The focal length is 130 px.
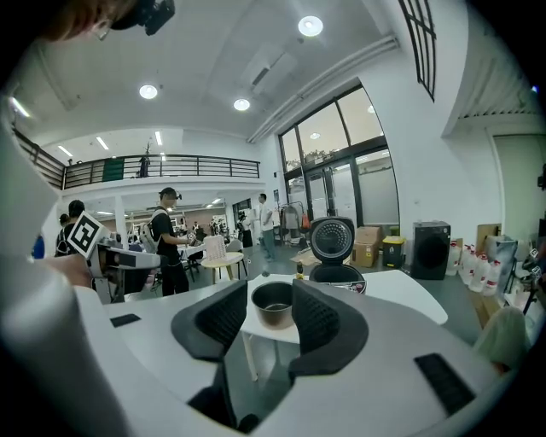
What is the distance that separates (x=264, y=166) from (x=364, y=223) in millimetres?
4242

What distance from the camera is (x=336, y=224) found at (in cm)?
68.6

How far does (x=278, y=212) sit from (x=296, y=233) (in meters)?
1.006

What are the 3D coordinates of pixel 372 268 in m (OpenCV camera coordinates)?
(1.949, 1.016, 2.010)

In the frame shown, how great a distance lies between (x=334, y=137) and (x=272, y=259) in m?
3.785

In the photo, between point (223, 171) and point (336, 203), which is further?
point (223, 171)

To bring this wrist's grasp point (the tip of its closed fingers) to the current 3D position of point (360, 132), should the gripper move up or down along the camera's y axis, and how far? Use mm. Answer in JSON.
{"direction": "up", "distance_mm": 2139}

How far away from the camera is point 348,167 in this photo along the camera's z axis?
2965mm

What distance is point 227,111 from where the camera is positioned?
155.33 inches

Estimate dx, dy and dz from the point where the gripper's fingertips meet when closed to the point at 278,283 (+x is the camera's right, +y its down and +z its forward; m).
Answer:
(0.047, 0.322, 0.555)

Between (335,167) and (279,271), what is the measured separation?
3066mm

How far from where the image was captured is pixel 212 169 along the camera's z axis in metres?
4.314

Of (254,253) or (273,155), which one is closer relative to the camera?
(254,253)

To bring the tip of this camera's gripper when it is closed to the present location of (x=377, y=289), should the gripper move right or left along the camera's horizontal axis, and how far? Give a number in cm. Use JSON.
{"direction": "right", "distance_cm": 66.5}

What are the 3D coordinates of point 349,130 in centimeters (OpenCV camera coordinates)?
(206.1, -226.3, 272.9)

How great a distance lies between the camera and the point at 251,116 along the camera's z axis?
4.531 m

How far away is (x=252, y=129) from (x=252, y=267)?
17.858 ft

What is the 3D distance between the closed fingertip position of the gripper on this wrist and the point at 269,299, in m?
0.674

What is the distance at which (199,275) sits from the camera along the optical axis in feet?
8.668

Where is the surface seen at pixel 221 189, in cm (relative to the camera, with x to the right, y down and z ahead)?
(-175.6, -94.2, 432.2)

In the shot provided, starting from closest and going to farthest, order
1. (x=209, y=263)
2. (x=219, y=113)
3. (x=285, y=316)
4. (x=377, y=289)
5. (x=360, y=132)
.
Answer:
(x=285, y=316), (x=377, y=289), (x=209, y=263), (x=360, y=132), (x=219, y=113)

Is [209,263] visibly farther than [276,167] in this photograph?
No

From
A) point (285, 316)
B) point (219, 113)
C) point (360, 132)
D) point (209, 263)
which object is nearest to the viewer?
point (285, 316)

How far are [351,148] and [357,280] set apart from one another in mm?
3440

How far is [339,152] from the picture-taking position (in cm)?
303.8

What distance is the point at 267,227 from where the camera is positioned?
3.145m

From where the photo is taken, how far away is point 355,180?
9.386 feet
